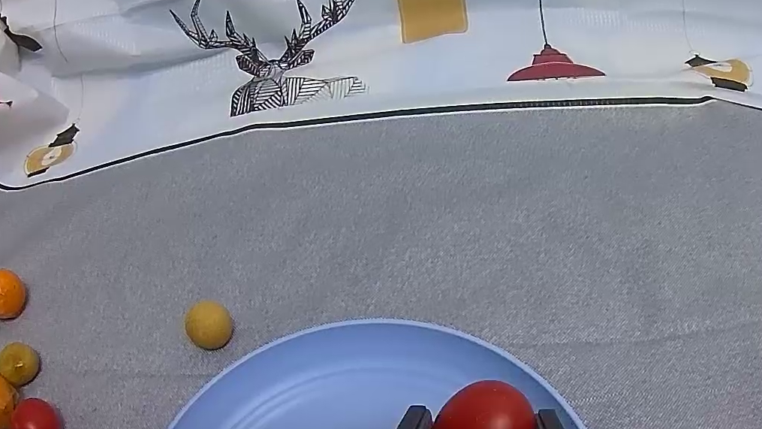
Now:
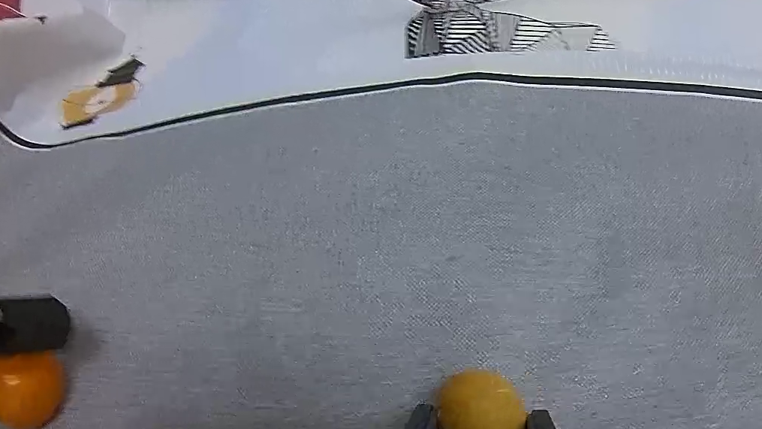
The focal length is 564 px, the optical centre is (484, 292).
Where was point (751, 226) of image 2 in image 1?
[397, 200]
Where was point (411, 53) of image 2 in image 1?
[233, 113]
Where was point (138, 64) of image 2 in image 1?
[76, 130]
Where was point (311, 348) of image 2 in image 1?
[141, 287]
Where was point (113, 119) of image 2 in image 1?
[59, 168]
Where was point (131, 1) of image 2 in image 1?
[70, 84]
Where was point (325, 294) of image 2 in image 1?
[153, 260]
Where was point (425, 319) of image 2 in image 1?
[194, 268]
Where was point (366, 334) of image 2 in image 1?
[166, 278]
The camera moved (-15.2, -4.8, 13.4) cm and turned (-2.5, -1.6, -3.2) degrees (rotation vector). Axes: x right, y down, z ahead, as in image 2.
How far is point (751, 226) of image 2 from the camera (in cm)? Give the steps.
Same point in image 1: (397, 200)
Lens distortion: too large to triangulate
Estimated depth ~ 21.2 cm
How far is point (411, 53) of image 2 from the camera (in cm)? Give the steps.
Same point in image 1: (233, 113)
Lens distortion: too large to triangulate
Estimated depth ~ 29.1 cm
